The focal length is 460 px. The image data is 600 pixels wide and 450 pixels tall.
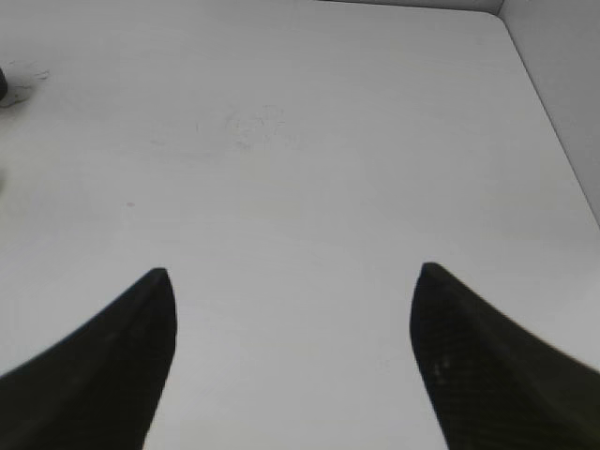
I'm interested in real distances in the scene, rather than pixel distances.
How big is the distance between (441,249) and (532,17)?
0.346 meters

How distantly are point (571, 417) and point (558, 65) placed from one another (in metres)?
0.527

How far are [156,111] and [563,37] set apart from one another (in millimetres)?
431

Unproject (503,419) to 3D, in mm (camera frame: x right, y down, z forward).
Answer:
(34, 35, 77)

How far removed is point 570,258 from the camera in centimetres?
39.3

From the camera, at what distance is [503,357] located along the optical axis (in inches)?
3.10

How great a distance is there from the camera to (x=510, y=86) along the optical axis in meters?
0.531

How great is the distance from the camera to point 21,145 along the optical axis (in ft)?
1.410

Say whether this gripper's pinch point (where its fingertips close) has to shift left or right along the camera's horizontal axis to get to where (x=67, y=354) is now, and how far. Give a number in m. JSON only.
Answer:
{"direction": "left", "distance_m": 0.038}

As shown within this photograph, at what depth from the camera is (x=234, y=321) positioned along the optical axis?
341 millimetres

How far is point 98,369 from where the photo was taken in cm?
7.5

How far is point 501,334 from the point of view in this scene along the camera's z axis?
0.086m

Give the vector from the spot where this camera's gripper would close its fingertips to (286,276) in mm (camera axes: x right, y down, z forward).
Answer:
(-11, 29, 245)

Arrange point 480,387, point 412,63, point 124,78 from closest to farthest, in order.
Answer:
point 480,387 < point 124,78 < point 412,63

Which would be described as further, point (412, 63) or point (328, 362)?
point (412, 63)

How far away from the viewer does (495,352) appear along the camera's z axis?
8.1 cm

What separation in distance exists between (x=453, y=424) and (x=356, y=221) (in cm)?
30.5

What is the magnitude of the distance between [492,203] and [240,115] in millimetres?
260

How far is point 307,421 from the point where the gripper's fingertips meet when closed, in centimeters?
21.5

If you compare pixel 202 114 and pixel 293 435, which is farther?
pixel 202 114

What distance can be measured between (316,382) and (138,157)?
10.23 inches

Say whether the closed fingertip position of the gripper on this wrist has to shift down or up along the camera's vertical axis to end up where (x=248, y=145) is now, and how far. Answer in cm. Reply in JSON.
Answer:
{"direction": "up", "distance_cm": 8.6}

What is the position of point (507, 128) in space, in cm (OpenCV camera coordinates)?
(21.6, -8.3, 48.7)

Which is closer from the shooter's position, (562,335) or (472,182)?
(562,335)

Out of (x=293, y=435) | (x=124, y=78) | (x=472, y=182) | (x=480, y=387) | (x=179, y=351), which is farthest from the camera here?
(x=124, y=78)

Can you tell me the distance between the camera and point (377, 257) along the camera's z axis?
38.1 centimetres

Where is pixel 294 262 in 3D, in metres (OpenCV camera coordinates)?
(-0.006, 0.045, 0.373)
